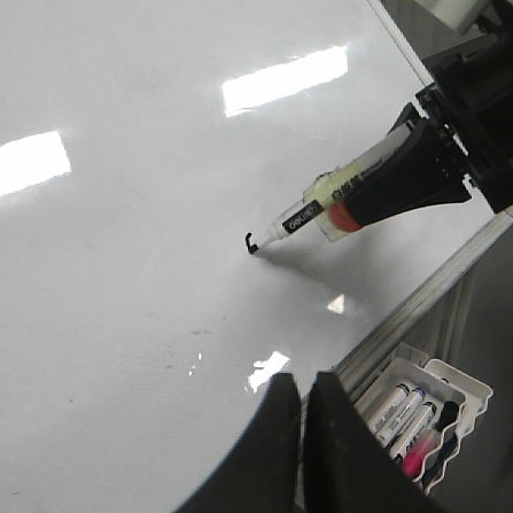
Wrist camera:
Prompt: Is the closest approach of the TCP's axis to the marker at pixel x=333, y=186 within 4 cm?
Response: yes

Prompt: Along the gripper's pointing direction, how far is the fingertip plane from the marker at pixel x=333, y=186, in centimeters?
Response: 24.4

